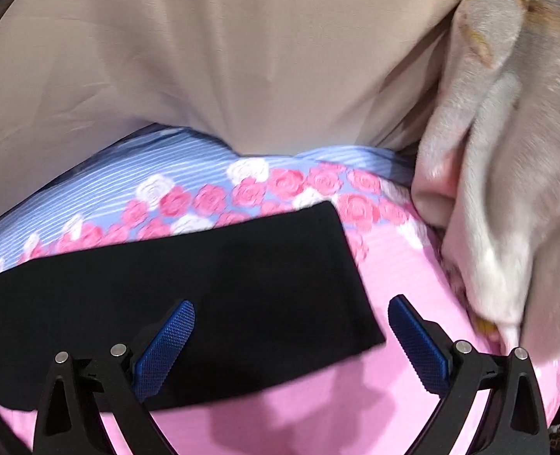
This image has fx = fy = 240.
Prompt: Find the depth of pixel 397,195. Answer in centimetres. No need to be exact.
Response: 22 centimetres

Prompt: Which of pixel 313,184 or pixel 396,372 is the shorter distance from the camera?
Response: Pixel 396,372

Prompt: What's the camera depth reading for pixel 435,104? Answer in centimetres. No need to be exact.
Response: 17 centimetres

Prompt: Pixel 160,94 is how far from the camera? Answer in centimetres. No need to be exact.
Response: 16 centimetres

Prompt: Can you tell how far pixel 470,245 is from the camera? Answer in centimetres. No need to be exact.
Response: 15 centimetres

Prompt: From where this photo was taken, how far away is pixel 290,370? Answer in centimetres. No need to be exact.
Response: 13 centimetres

